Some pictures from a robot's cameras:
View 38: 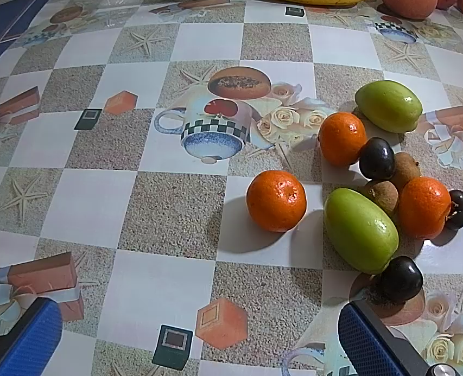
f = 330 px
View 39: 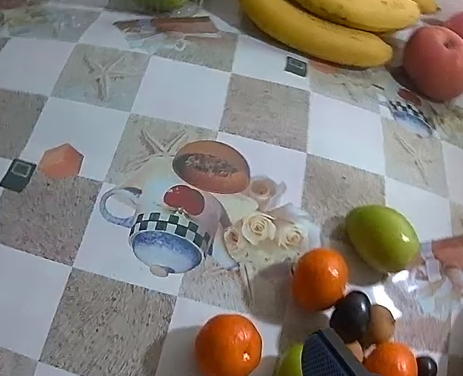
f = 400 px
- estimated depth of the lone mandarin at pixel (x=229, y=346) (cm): 19.2
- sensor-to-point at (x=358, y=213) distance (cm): 25.6
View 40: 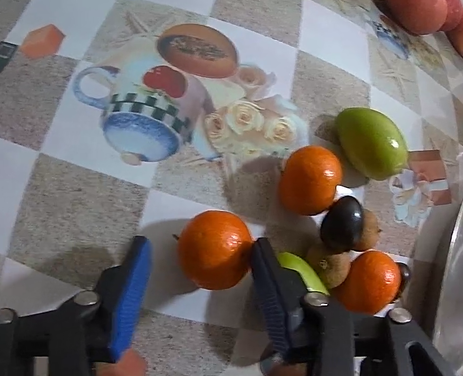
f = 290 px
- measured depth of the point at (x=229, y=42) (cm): 17.7
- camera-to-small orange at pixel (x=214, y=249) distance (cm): 11.9
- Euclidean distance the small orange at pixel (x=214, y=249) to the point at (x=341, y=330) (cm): 6.5
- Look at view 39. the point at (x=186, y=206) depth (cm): 26.1
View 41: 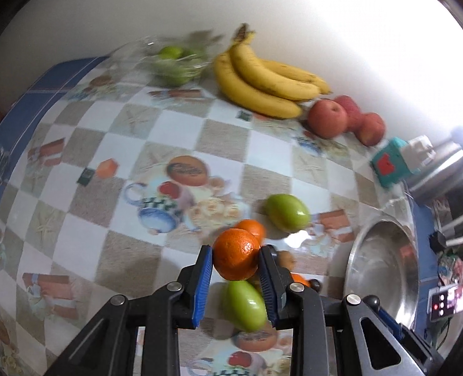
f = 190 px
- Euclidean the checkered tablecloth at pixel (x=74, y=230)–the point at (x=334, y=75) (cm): 53.8
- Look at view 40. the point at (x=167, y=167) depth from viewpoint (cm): 15.4
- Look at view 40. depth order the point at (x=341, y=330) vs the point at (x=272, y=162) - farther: point at (x=272, y=162)
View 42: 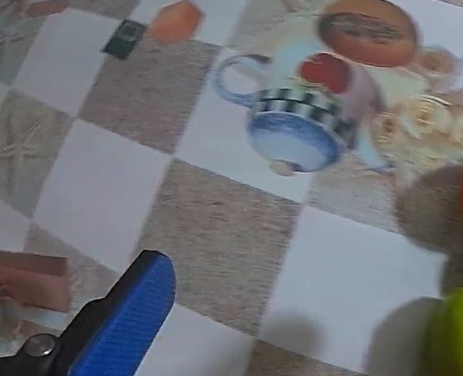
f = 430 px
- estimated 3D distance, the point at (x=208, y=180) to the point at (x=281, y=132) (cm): 4.1
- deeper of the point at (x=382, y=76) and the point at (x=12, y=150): point at (x=12, y=150)
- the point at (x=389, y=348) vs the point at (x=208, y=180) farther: point at (x=208, y=180)
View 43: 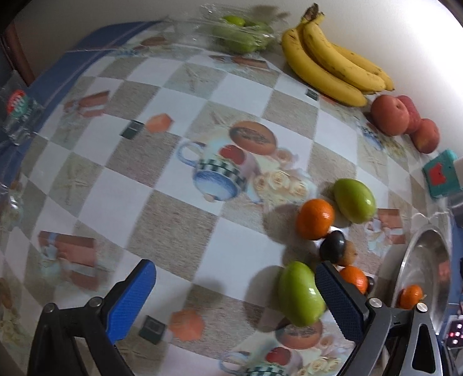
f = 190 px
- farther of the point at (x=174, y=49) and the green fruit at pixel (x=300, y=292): point at (x=174, y=49)
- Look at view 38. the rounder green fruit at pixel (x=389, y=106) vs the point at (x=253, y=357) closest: point at (x=253, y=357)
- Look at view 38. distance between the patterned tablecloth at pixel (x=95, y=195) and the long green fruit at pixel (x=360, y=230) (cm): 18.7
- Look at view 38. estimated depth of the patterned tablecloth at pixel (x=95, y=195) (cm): 23.7
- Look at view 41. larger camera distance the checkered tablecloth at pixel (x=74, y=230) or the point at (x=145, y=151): point at (x=145, y=151)
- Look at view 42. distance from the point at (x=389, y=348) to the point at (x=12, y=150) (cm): 23.0
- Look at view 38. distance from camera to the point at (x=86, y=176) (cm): 24.7
